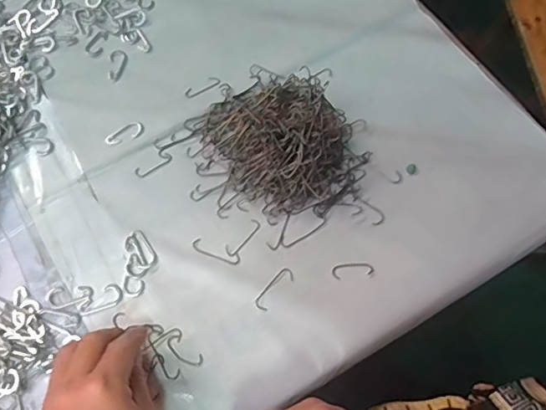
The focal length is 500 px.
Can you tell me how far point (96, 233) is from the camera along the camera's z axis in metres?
0.436

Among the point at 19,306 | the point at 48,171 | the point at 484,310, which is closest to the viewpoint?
the point at 19,306

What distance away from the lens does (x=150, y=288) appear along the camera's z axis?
419 millimetres

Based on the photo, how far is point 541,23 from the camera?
76.9 centimetres

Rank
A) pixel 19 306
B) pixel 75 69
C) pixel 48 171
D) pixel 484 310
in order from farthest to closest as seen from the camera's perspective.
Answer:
pixel 484 310
pixel 75 69
pixel 48 171
pixel 19 306

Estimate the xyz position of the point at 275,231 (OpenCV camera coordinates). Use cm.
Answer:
(0.2, 2.3, 44.2)

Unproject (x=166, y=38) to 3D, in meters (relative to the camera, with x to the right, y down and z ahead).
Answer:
(-0.113, -0.176, 0.529)

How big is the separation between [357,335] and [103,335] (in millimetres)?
197

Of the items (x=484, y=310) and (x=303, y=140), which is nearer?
(x=303, y=140)

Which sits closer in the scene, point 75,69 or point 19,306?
point 19,306

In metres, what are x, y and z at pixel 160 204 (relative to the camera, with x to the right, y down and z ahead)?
(-0.102, 0.000, 0.450)

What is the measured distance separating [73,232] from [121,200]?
0.050 meters

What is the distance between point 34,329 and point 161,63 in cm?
28.6

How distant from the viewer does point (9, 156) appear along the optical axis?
466 millimetres

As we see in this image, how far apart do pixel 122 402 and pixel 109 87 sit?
32.3 cm

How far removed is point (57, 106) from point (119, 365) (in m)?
0.293

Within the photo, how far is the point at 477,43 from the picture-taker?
88.8 cm

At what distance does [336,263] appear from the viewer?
0.433 m

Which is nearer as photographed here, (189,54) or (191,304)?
(191,304)

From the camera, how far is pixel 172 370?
392 millimetres

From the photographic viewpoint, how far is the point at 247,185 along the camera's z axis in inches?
18.04

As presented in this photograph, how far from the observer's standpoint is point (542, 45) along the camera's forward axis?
75.1 centimetres

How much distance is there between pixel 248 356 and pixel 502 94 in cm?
35.1
